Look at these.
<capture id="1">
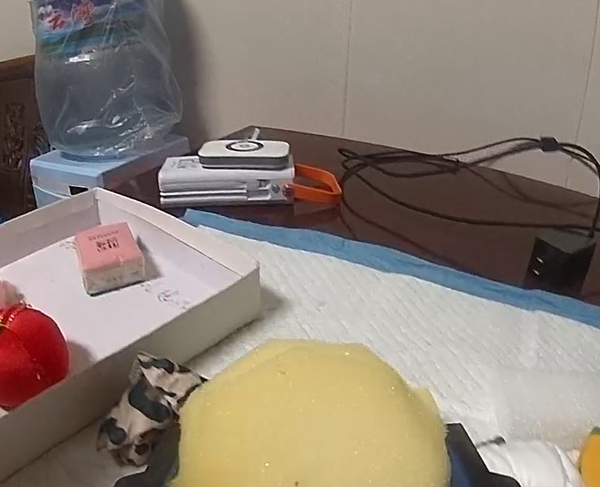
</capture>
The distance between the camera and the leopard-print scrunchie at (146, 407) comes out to 21.3 centimetres.
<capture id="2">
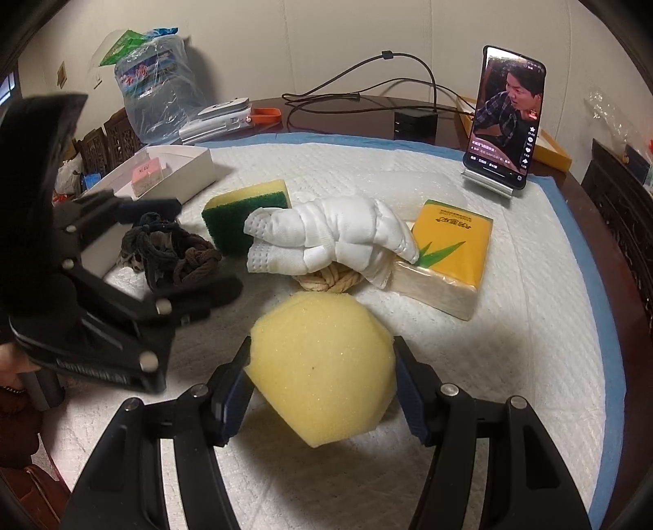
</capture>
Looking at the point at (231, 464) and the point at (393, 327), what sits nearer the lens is the point at (231, 464).
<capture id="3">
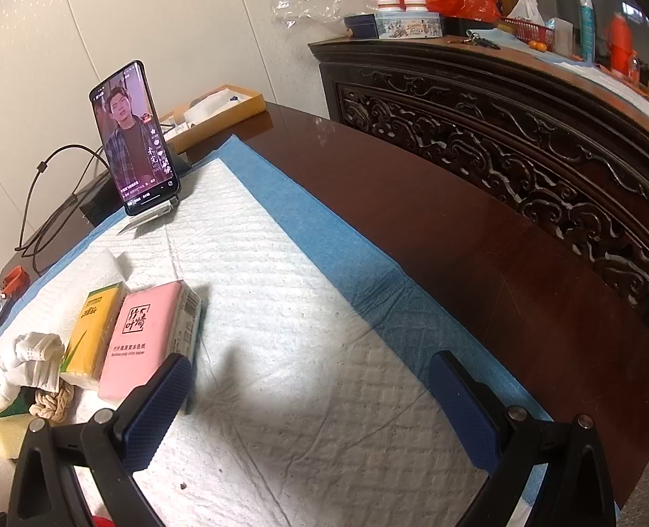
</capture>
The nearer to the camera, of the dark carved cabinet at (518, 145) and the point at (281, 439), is the point at (281, 439).
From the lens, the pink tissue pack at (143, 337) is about 11.9 centimetres away.
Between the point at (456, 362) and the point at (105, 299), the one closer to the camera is the point at (456, 362).
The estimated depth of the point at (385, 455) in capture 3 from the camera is 9.3 centimetres.
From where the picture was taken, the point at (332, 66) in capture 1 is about 78.4 centimetres away.
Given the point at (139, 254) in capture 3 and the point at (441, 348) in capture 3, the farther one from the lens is the point at (139, 254) in capture 3.
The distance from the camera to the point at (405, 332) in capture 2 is 12.9 centimetres.
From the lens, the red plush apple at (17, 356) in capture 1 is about 22.6 centimetres away.
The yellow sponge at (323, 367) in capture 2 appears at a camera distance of 9.2 centimetres.
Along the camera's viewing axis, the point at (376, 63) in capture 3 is 47.4 centimetres out.
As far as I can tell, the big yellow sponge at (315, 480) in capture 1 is 8.5 centimetres from the camera.
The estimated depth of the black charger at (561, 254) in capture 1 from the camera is 37.2 centimetres.
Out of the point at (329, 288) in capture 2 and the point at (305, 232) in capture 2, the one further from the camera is the point at (329, 288) in capture 2.
